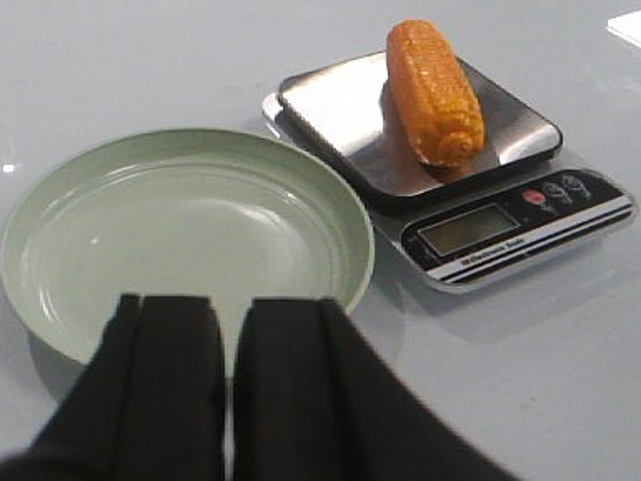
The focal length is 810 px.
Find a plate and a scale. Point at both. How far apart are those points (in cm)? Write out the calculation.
Plate: at (232, 217), depth ≈ 47.7 cm
Scale: at (468, 225), depth ≈ 44.8 cm
Offset in the image plane ≈ 12.9 cm
Depth offset = 47.7 - 44.8 = 2.9 cm
Straight-line distance = √(offset in the image plane² + depth offset²) = √(12.9² + 2.9²) = 13.2 cm
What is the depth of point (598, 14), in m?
0.704
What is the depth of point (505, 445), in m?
0.368
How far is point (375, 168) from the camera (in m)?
0.464
